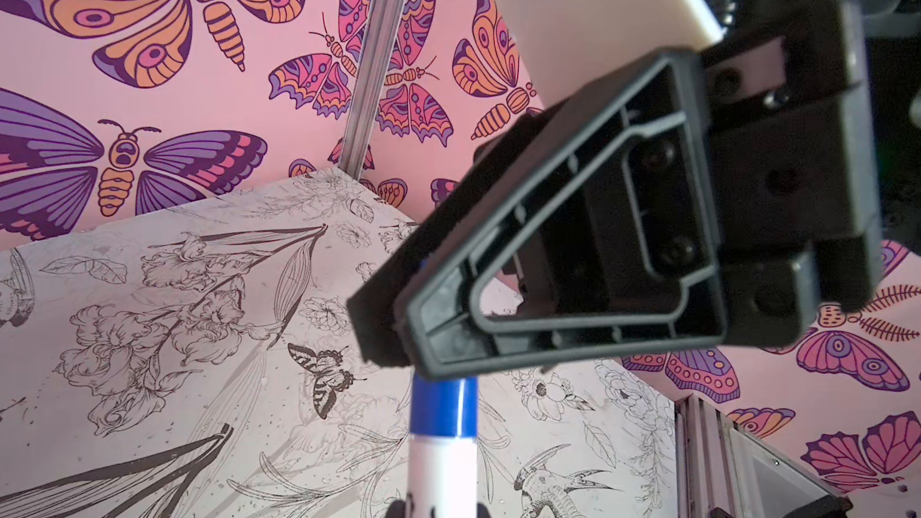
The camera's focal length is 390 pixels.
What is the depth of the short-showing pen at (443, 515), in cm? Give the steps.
Actual span ≈ 1.3 cm
Opposite edges: (406, 515), (476, 516)
Span in pixels = √((476 - 406)² + (516 - 515)²) = 70 px
Distance = focal length × actual span / span in pixels = 390 × 1.3 / 70 = 7.2 cm
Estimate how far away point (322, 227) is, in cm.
58.8
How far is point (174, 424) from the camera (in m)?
0.319
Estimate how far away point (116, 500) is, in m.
0.271
